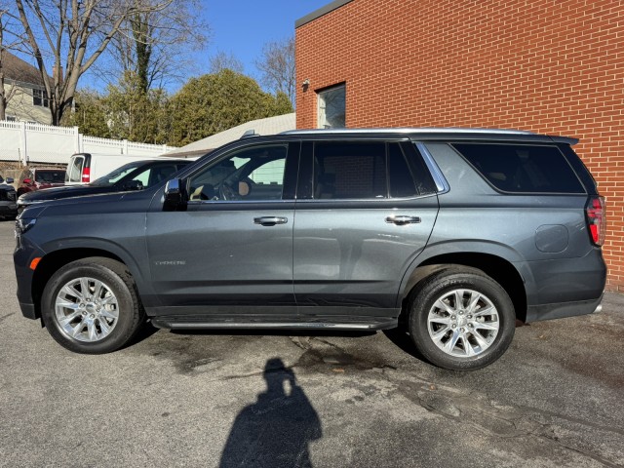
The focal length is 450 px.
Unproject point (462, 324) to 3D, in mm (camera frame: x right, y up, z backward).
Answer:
(1240, -742, -3664)

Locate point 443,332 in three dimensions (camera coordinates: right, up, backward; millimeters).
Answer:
(1082, -817, -3674)

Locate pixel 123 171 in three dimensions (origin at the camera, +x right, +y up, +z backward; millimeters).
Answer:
(-3966, 1322, -9359)

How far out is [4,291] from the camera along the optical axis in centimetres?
595

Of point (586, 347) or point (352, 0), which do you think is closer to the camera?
point (586, 347)

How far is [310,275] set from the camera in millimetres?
3662

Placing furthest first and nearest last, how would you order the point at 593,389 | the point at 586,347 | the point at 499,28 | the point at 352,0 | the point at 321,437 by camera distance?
the point at 352,0
the point at 499,28
the point at 586,347
the point at 593,389
the point at 321,437

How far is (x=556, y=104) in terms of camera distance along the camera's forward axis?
21.0 ft

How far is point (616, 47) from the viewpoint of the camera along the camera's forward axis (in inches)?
228

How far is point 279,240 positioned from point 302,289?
45 cm

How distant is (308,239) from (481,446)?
1877 millimetres

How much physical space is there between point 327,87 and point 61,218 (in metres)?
7.69

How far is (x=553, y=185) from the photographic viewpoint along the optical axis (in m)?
3.68

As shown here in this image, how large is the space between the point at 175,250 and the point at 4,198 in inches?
535

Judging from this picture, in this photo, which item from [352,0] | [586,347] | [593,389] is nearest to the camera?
[593,389]

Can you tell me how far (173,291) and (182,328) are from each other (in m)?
0.33

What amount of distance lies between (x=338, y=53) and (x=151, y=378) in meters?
8.33

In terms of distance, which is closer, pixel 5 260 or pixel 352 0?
pixel 5 260

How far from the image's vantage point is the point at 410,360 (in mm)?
3893

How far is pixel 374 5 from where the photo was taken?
29.2ft

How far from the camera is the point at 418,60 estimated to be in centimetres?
819

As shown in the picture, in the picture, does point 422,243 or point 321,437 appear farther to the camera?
point 422,243

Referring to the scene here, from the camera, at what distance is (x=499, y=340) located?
11.9 ft
